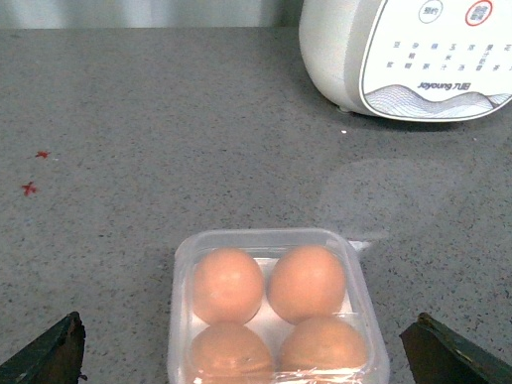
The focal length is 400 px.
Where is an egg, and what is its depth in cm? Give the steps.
Position in the image: (306, 287)
Edges: (268, 292), (344, 274)
Size in pixels = sqrt((344 - 268)^2 + (292 - 274)^2) = 78 px
Actual size ≈ 4.1 cm
Depth = focal length * actual size / size in pixels = 400 * 4.1 / 78 = 21.0 cm
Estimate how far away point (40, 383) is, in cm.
7.7
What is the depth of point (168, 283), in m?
0.27
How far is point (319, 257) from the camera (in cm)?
20.8
